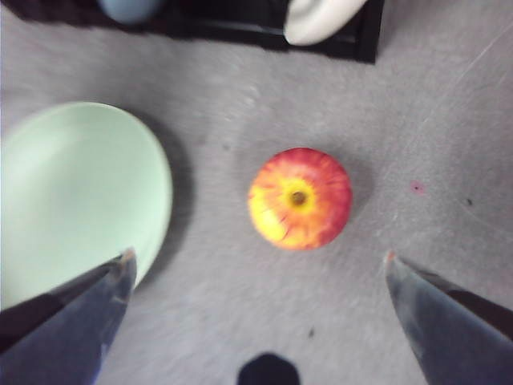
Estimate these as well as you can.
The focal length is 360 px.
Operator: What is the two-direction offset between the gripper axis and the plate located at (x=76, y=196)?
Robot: left: 170 mm; down: 53 mm
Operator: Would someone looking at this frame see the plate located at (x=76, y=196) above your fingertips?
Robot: yes
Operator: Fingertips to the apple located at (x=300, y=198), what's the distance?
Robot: 102 mm
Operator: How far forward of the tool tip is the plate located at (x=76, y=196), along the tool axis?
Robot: 194 mm
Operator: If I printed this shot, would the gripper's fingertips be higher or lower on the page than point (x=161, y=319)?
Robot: higher
